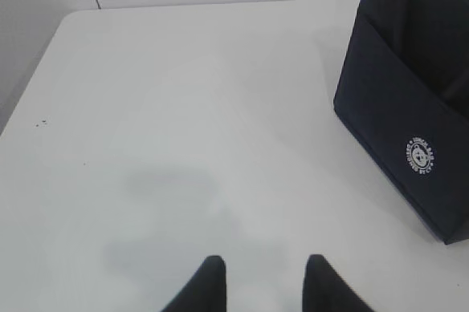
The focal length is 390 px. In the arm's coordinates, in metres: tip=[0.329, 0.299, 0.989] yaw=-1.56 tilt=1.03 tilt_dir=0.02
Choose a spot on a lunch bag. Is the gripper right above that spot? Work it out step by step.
Lunch bag: at (434, 120)
Spot straight below the gripper: below the picture
Gap right in the picture ~ 0.131 m
Gap up in the picture ~ 0.176 m
Picture right, in the arm's axes = (cos(yaw), sin(yaw)) = (cos(-1.56), sin(-1.56)) = (0.011, -1.000)
Picture up, in the arm's axes = (-sin(yaw), cos(yaw)) = (1.000, 0.011)
Move = gap right * picture right + gap up * picture up = 0.131 * (0.011, -1.000) + 0.176 * (1.000, 0.011) = (0.177, -0.129) m
Target = tip + move = (0.329, 0.299) + (0.177, -0.129) = (0.506, 0.170) m
Length of the move = sqrt(0.177**2 + (-0.129)**2) = 0.219 m
Lined up (within 0.02 m)? 0.219 >= 0.02, so no
